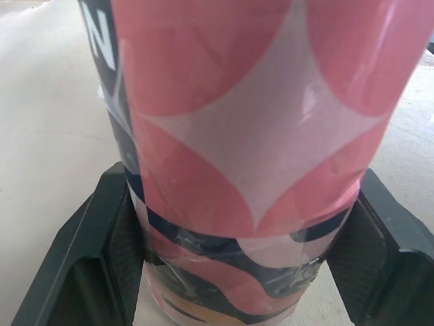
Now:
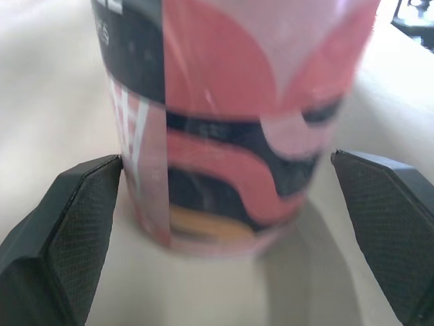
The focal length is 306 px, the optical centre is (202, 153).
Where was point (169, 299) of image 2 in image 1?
out of view
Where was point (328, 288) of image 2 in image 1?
out of view
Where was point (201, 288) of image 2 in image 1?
out of view
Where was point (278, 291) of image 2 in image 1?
out of view
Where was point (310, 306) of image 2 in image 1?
out of view
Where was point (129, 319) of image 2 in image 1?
out of view
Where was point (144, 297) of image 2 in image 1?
out of view
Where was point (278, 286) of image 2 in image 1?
out of view
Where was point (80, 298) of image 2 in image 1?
on the gripper
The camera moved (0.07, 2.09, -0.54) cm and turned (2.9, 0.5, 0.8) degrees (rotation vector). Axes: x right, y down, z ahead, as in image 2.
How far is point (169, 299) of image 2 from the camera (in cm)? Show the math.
Match in image 1: out of view, so can't triangulate
Depth by eye ≈ 8.0 cm
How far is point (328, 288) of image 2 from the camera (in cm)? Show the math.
Match in image 1: out of view, so can't triangulate
Depth by eye ≈ 8.5 cm
